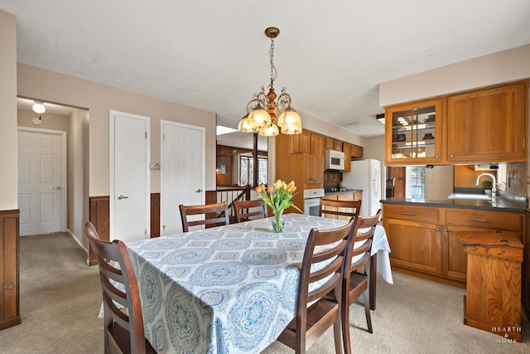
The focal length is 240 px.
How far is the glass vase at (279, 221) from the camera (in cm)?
184.8
